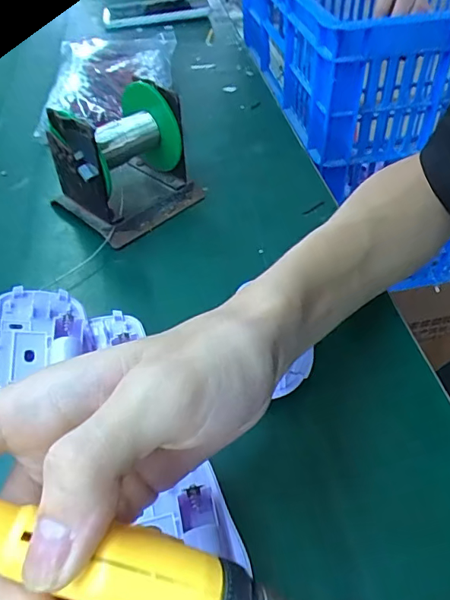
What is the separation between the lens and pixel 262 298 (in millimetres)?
192

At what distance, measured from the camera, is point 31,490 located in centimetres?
15.5

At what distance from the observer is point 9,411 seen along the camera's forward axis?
0.470 ft

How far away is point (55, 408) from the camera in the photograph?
144mm

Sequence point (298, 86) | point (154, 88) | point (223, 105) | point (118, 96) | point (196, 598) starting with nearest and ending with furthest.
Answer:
point (196, 598) → point (154, 88) → point (118, 96) → point (223, 105) → point (298, 86)

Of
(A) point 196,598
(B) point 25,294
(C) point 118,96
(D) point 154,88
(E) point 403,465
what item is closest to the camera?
(A) point 196,598

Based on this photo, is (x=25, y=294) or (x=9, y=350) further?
(x=25, y=294)

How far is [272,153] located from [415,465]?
30.2 cm

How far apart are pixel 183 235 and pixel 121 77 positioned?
7.67 inches

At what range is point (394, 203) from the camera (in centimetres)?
29.3

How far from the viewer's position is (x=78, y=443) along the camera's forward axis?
120 mm

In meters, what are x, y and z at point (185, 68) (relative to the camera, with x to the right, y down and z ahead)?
(-0.046, -0.268, 0.555)

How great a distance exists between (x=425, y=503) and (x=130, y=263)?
0.24m

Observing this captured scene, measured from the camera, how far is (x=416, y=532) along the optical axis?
8.96 inches

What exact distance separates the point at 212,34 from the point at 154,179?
35.2 cm

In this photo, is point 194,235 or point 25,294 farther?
point 194,235

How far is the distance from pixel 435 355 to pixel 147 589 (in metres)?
0.99

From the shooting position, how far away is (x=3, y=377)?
0.25m

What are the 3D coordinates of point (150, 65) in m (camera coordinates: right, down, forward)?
(-0.075, -0.239, 0.487)

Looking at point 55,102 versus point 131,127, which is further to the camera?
point 55,102

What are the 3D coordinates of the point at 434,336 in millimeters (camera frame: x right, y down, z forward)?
(427, 74, 975)

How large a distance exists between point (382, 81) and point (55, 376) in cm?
49.1

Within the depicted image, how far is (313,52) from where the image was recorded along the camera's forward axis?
0.52 m
